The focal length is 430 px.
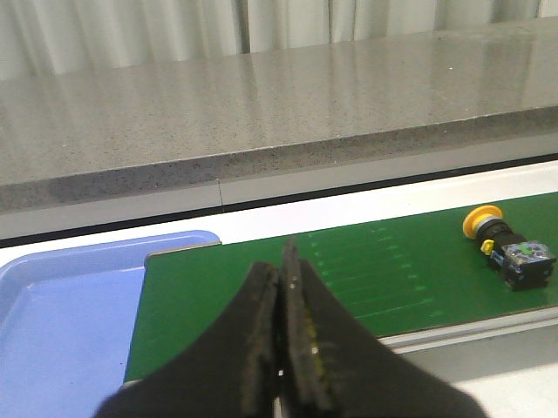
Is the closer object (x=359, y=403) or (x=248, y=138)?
(x=359, y=403)

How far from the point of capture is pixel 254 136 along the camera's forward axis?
0.64 meters

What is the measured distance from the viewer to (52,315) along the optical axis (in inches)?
18.60

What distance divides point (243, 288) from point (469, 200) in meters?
0.56

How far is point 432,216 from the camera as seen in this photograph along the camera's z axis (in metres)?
0.45

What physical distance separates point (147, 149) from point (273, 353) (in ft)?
1.89

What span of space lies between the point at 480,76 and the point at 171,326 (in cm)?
69.0

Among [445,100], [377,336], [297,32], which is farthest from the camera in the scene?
[297,32]

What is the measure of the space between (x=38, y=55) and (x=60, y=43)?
0.07 meters

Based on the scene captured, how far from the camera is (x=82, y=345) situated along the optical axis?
1.415ft

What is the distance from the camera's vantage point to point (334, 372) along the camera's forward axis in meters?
0.07

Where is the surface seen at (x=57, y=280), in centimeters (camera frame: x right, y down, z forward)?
(-26.9, 11.1, 52.4)

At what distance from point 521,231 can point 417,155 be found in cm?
24.6

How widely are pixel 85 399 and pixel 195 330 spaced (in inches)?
4.90

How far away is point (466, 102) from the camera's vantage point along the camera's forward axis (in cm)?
66.4

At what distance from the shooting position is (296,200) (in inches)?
25.38

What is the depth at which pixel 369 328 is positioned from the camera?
0.34m

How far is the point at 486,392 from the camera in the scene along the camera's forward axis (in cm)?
35.1

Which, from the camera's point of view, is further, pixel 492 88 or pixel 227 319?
pixel 492 88

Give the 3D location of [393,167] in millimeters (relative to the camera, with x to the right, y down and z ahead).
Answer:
(170, -33, 641)

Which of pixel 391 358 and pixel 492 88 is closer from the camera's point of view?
pixel 391 358

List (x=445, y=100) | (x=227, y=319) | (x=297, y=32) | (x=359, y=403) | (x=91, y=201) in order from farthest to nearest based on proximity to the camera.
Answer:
(x=297, y=32)
(x=445, y=100)
(x=91, y=201)
(x=227, y=319)
(x=359, y=403)

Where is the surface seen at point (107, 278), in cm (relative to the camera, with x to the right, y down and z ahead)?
(-20.8, 10.7, 52.0)
